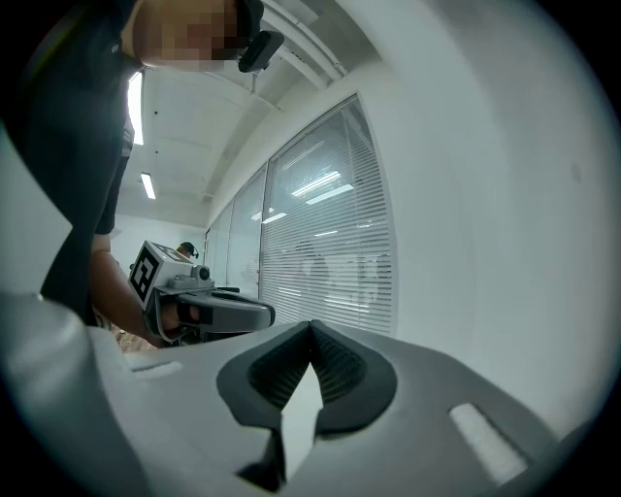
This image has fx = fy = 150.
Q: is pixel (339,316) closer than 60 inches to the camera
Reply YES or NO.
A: YES
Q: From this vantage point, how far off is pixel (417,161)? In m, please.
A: 0.515 metres
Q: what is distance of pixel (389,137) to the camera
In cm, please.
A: 60.7 centimetres
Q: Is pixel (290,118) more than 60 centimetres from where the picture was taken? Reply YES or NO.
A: YES
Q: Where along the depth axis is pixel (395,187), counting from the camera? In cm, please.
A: 58.8 centimetres
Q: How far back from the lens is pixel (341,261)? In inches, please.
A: 30.0 inches
